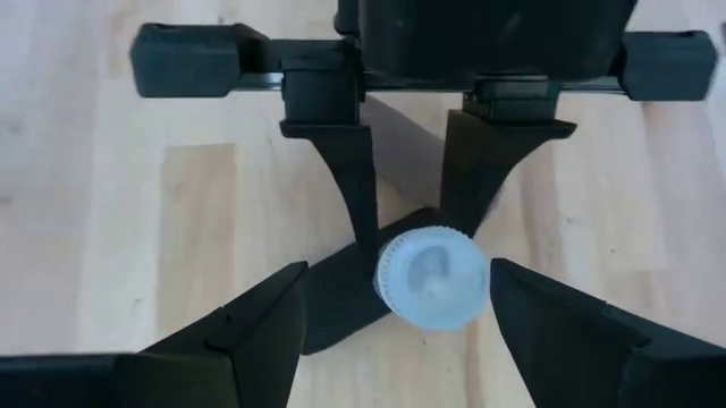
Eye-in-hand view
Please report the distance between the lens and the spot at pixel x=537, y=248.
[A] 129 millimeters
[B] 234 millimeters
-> [B] 234 millimeters
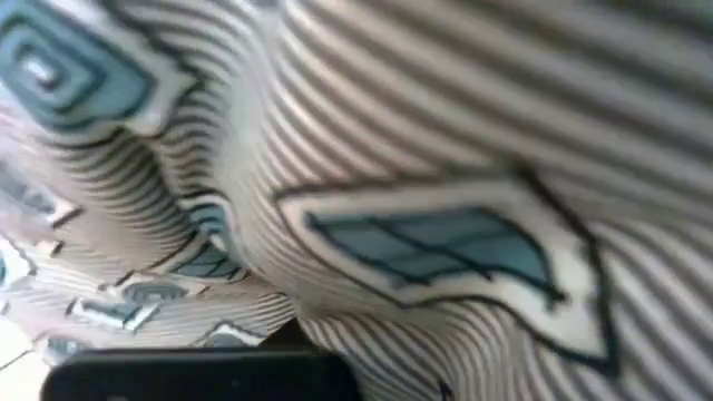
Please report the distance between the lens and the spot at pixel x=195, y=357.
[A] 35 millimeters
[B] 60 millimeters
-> [A] 35 millimeters
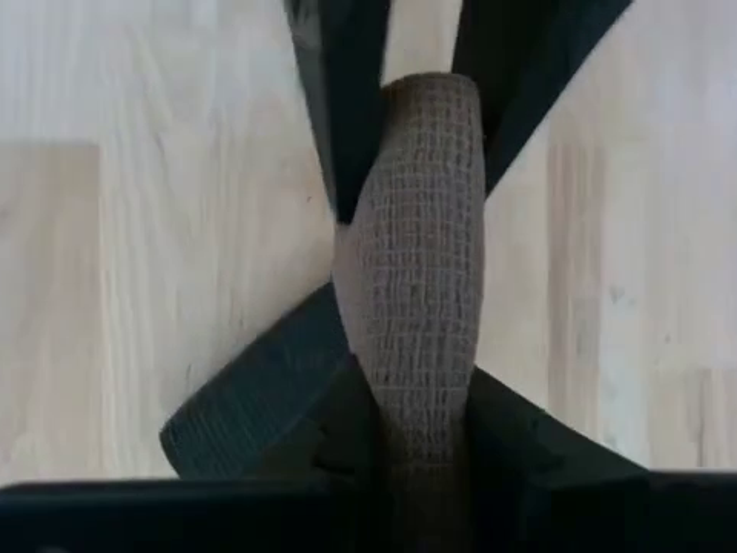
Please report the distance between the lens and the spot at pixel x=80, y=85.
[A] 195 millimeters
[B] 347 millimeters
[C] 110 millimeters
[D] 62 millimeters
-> [A] 195 millimeters
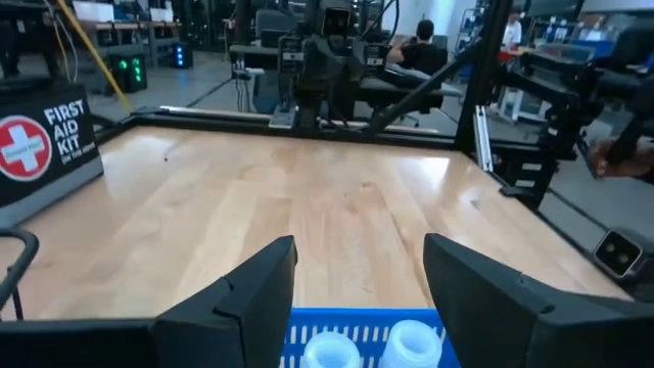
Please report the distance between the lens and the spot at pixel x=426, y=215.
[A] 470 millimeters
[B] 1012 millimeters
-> [A] 470 millimeters
